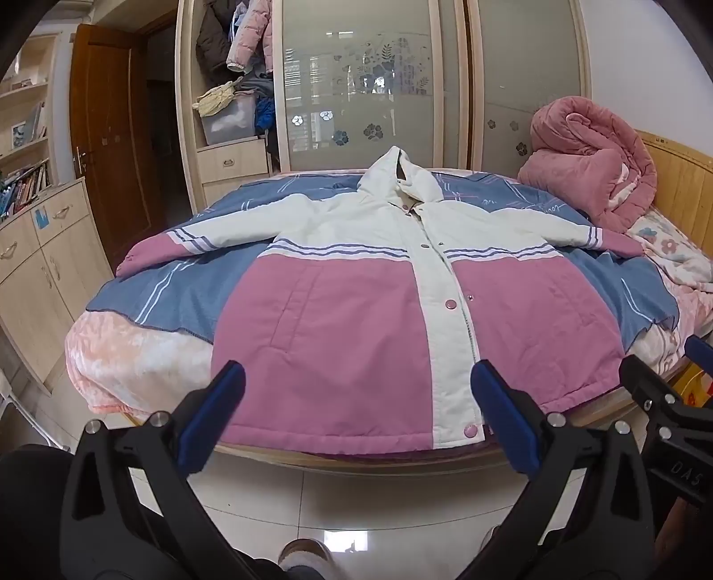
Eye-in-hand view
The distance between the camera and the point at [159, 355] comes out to 0.283 meters.
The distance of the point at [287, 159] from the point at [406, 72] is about 0.750 meters.
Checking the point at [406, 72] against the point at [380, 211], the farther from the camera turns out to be the point at [406, 72].
